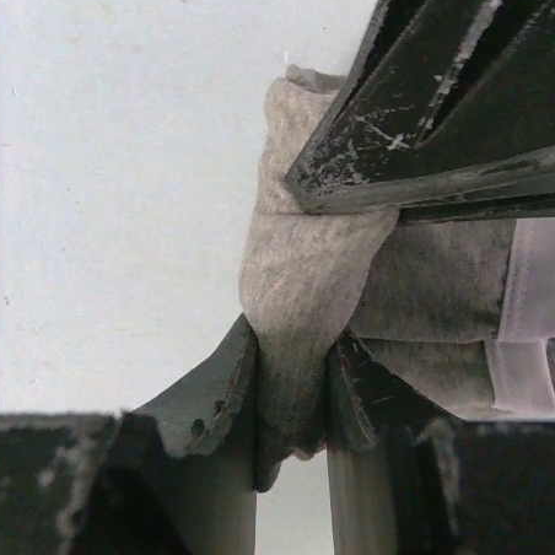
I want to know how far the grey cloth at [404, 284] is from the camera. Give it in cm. around 16.3 cm
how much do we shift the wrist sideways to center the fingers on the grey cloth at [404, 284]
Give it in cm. right by 3.4 cm
